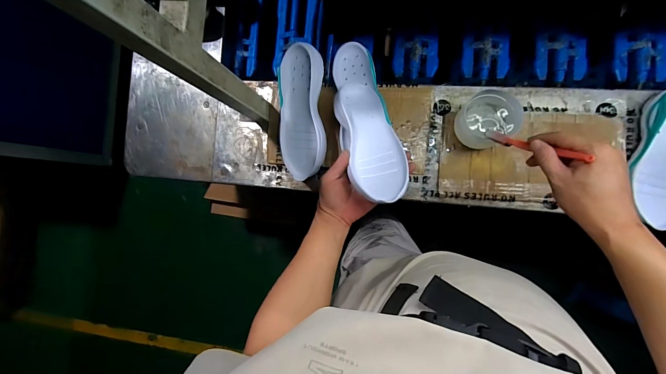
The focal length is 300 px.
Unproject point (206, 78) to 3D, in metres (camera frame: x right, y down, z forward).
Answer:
(-0.181, -0.155, 0.435)

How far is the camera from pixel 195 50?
1.326 feet

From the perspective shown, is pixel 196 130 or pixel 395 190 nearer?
pixel 395 190

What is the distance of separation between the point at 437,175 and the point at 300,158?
0.902 feet

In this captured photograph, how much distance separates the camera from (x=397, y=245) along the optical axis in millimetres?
665

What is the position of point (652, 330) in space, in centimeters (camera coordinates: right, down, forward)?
(31.7, 14.2, 30.1)

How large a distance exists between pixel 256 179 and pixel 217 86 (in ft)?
0.807

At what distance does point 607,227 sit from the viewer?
31.8 cm

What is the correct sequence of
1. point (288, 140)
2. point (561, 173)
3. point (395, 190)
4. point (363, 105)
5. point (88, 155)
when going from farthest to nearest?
1. point (88, 155)
2. point (288, 140)
3. point (363, 105)
4. point (395, 190)
5. point (561, 173)

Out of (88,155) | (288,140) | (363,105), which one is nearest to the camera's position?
(363,105)

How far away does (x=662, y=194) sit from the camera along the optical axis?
1.742ft

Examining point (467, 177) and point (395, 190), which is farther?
point (467, 177)

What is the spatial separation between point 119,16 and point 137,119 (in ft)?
1.661

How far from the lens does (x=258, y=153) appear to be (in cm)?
67.0

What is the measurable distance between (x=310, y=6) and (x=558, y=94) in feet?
1.824

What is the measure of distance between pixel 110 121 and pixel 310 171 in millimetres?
1298

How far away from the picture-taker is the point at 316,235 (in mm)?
480

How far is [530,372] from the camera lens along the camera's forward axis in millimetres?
214

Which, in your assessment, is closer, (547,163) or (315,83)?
(547,163)

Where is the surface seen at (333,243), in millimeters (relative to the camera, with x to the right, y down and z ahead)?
(0, 90, 485)

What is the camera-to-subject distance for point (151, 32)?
32.9 cm

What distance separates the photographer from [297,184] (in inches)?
25.66

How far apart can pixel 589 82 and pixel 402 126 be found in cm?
53.2
